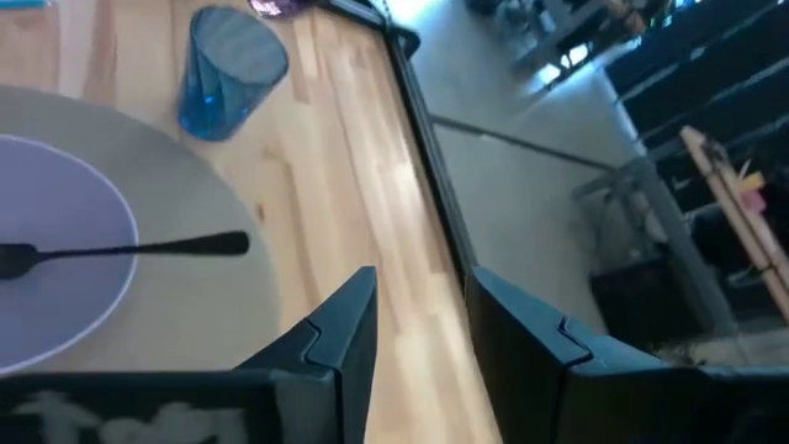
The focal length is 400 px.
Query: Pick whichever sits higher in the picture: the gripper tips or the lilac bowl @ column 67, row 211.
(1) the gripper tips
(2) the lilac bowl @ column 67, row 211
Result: 2
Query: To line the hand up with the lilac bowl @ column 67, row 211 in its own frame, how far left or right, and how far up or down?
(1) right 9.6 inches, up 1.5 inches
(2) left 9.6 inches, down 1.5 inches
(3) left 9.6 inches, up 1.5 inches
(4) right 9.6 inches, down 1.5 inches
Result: 2
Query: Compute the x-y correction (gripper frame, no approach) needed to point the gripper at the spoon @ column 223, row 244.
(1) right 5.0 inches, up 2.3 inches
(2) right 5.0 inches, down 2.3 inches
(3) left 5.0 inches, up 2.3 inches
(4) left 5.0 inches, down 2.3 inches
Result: 4
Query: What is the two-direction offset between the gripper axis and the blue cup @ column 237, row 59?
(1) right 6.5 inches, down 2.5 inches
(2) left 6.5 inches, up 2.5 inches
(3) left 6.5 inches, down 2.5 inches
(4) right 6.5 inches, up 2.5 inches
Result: 2
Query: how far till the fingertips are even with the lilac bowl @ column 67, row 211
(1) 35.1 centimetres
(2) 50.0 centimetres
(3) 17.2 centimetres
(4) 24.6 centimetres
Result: 3
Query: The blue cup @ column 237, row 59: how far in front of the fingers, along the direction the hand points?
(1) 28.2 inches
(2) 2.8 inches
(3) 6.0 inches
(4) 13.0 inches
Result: 4
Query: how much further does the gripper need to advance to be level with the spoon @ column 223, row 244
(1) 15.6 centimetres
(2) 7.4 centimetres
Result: 1
